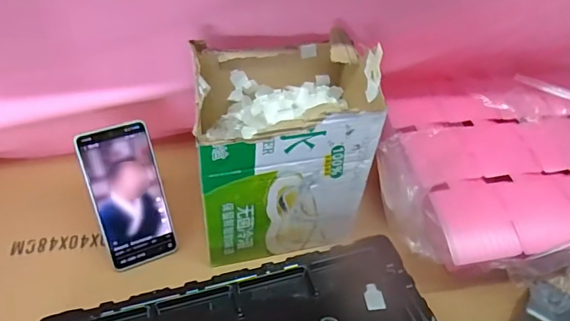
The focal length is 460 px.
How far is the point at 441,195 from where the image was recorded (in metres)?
0.545

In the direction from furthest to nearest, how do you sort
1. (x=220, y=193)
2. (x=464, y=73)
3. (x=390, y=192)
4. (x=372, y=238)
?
(x=464, y=73) > (x=390, y=192) > (x=372, y=238) > (x=220, y=193)

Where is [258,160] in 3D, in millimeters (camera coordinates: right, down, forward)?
(-26, 0, 454)

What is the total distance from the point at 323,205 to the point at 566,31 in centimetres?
49.9

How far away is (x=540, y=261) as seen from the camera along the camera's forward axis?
19.85 inches

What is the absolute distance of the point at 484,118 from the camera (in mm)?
654

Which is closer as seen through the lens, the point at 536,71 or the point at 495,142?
the point at 495,142

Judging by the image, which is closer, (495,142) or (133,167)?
(133,167)

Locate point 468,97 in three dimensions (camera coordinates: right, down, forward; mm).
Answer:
(262, -90, 665)

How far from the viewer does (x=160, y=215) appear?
22.09 inches

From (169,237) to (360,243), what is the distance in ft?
0.766

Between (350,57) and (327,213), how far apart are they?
181mm

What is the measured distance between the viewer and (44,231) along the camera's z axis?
59.1 cm

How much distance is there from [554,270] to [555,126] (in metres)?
0.225

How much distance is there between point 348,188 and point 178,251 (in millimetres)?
229

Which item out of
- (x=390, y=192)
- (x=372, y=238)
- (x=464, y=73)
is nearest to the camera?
(x=372, y=238)

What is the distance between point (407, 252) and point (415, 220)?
0.135 ft

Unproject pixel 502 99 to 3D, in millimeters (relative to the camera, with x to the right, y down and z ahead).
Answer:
(306, -86, 653)

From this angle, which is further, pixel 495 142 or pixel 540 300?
pixel 495 142

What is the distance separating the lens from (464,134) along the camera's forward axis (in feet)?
2.015

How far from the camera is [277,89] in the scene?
0.572 m

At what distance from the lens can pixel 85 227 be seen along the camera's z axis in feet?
1.970

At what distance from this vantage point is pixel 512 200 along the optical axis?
546 mm
